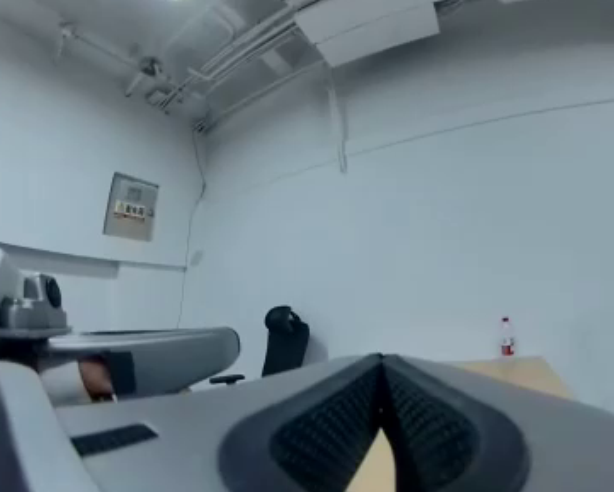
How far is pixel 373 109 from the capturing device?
5.653 ft

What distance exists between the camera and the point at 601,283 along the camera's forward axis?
752 mm

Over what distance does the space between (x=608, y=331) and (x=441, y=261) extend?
101.5cm

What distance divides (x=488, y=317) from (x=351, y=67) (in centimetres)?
221.8

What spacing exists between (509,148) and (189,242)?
2899 millimetres

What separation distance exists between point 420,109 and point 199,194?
2.37 metres

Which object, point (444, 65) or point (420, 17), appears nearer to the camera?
point (420, 17)

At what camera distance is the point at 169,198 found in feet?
8.38

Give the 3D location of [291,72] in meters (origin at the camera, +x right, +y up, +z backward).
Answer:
(-0.225, 1.612, -2.179)

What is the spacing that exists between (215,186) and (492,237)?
8.352 ft

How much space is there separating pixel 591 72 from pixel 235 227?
120.27 inches

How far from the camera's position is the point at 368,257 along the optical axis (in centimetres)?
157.7

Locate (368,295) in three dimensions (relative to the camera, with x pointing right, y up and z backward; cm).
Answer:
(36.6, -30.9, -154.4)

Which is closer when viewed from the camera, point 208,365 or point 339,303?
point 208,365

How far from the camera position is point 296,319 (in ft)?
5.66

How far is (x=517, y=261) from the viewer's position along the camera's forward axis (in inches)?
41.21

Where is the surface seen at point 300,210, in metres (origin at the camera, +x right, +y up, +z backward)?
(-0.055, 0.266, -1.955)

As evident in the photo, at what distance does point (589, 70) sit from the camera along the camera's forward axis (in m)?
0.79

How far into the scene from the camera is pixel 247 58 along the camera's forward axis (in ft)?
6.45

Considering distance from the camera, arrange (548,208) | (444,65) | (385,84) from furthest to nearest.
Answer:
(385,84) → (444,65) → (548,208)

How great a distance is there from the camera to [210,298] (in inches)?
96.62

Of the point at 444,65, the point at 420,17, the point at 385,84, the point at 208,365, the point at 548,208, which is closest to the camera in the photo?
the point at 208,365

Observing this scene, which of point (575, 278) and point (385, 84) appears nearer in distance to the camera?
point (575, 278)
